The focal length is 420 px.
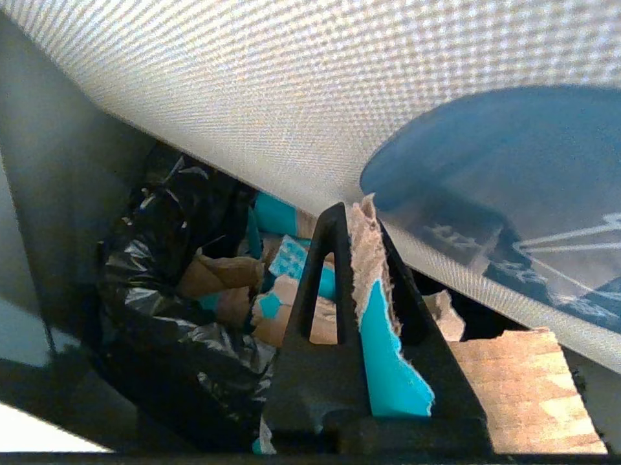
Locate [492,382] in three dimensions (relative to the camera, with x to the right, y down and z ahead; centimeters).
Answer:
(4.8, 3.9, 10.9)

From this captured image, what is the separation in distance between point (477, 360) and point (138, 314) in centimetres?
18.4

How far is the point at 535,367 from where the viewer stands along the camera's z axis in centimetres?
11.0

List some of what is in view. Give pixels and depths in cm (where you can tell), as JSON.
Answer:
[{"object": "torn cardboard scrap", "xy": [379, 349]}, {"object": "black bin liner", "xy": [169, 310], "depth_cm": 23.2}]

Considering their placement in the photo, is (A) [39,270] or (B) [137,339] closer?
(B) [137,339]

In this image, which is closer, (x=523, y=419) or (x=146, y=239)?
(x=523, y=419)

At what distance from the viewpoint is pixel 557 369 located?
0.358 ft

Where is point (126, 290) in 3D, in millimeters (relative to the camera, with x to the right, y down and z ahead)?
(-103, 32, 234)

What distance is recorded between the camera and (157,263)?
25.6 centimetres

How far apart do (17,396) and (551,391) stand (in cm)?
47.8

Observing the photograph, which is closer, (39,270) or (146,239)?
(146,239)

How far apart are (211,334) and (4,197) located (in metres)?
0.153

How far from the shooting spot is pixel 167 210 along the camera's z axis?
270 mm

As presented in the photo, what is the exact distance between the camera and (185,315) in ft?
0.763

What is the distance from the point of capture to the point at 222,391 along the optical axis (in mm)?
246

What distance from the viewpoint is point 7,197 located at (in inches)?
9.98

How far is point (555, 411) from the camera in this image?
0.102 m

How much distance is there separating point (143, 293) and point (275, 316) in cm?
10.7
